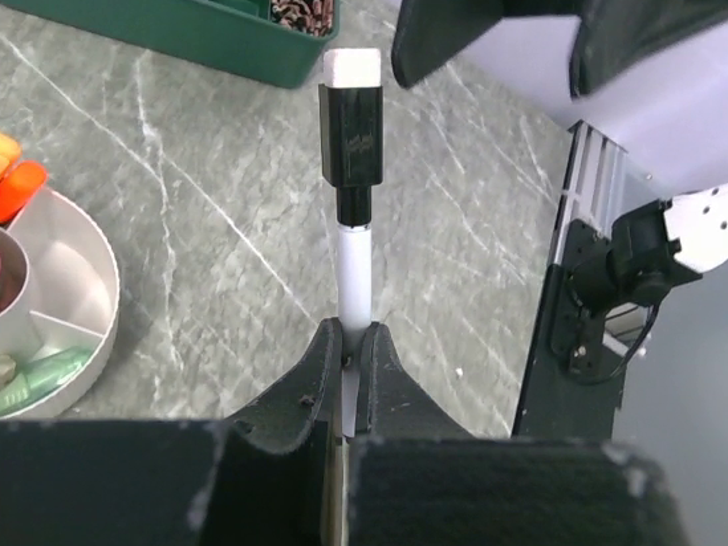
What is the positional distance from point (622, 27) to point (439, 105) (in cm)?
53.6

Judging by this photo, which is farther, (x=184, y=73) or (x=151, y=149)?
(x=184, y=73)

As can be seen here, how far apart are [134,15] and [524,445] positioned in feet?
1.747

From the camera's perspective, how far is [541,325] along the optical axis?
22.28 inches

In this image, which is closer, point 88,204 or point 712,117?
point 88,204

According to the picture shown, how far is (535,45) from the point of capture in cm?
68.4

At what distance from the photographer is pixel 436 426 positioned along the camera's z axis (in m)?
0.078

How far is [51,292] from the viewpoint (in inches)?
15.16

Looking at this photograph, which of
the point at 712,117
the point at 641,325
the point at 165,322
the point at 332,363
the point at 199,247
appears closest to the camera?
the point at 332,363

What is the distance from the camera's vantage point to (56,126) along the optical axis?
17.20 inches

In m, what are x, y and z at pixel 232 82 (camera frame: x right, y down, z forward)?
(-0.132, -0.192, 0.526)

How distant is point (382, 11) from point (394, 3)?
0.043m

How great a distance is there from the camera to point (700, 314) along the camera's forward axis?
699 mm

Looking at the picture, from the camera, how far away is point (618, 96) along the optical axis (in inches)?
27.91

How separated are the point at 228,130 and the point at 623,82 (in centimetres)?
53.4

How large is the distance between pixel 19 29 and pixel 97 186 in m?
0.163

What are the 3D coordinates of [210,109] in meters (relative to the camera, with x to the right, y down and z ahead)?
(-0.148, -0.158, 0.504)

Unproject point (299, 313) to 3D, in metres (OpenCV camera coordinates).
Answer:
(-0.057, 0.036, 0.461)

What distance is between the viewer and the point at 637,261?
49.5 cm

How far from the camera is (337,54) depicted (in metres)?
0.111

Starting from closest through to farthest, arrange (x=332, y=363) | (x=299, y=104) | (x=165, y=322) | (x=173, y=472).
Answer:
(x=173, y=472), (x=332, y=363), (x=165, y=322), (x=299, y=104)

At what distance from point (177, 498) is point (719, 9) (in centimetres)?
19.2

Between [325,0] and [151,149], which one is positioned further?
[325,0]
